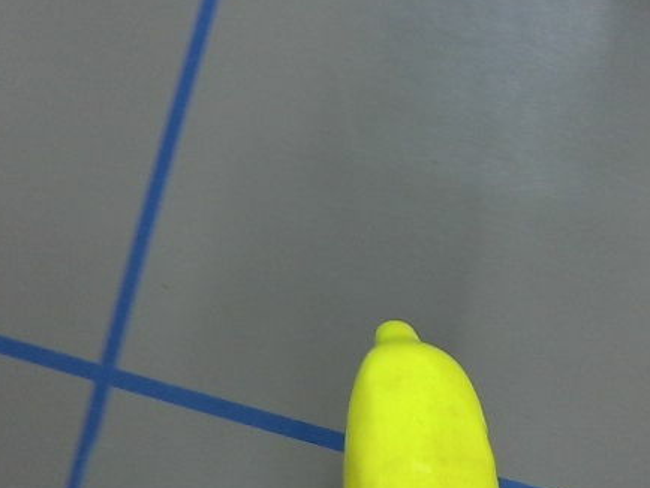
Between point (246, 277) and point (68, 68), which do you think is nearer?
point (246, 277)

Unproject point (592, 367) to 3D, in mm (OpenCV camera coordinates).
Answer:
(146, 68, 371)

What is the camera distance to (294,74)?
413mm

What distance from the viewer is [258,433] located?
1.285ft

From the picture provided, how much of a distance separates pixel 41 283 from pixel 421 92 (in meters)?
0.251

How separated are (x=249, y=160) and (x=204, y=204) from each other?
3.7 centimetres

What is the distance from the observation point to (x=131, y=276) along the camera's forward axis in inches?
16.24

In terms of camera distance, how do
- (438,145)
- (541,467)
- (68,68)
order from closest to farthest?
(541,467)
(438,145)
(68,68)

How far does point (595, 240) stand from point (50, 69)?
342 mm

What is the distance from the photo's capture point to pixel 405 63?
40.4 centimetres

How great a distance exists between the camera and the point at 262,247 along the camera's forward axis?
0.404 m

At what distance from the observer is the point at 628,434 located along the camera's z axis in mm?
364

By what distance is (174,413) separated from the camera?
400 mm

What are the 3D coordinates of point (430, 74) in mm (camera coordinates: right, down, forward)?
(62, -100, 402)

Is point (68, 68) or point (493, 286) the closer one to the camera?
point (493, 286)

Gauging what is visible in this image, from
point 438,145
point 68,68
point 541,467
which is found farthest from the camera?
point 68,68

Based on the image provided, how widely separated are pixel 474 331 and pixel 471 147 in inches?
4.14

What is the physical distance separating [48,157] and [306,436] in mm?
227

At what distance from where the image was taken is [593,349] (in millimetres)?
371

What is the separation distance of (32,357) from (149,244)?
9.4 centimetres

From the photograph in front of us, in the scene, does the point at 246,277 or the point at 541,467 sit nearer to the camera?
the point at 541,467

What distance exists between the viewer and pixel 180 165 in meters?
0.416

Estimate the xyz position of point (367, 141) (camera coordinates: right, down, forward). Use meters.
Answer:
(0.025, -0.060, 0.402)
